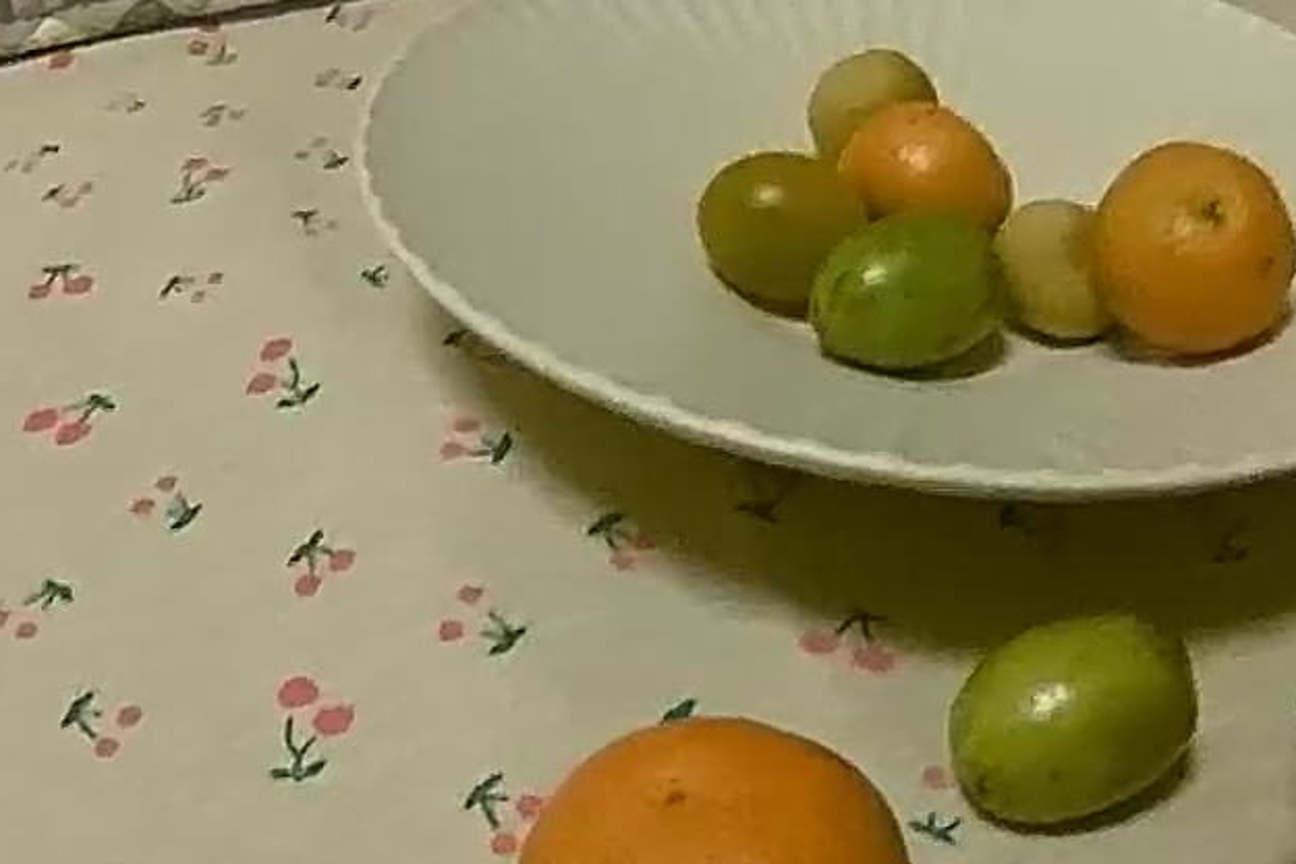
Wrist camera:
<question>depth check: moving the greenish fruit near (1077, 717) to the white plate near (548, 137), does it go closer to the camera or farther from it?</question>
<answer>farther</answer>
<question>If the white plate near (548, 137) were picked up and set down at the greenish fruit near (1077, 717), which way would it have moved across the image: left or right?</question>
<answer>right</answer>
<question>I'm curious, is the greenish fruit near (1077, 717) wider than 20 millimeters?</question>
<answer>yes</answer>
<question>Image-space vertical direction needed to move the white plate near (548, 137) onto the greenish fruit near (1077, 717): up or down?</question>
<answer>down</answer>
